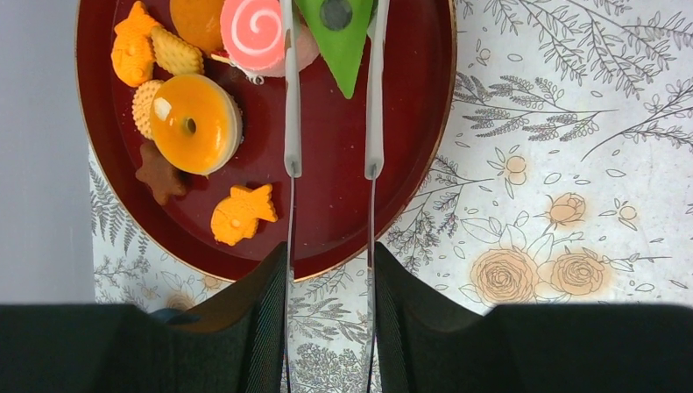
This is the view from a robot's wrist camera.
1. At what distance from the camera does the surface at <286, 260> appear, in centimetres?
approx. 12.7cm
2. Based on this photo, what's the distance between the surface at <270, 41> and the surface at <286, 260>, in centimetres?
approx. 15.3cm
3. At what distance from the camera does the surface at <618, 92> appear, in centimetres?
approx. 20.3cm
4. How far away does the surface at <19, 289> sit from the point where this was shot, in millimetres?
approx. 354mm
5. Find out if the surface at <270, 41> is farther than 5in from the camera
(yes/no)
yes
